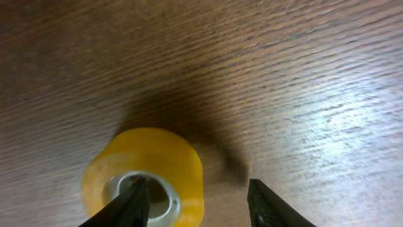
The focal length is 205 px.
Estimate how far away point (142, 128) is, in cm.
9.3
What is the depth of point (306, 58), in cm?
7.8
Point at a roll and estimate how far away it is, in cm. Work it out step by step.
Position in the image: (151, 173)
Opposite edges: (83, 177), (203, 177)
Apparent span = 203 - 83 = 120 px
Real span ≈ 5.1 cm
Depth = focal length · real span / apparent span = 205 · 5.1 / 120 = 8.7 cm
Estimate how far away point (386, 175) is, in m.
0.10
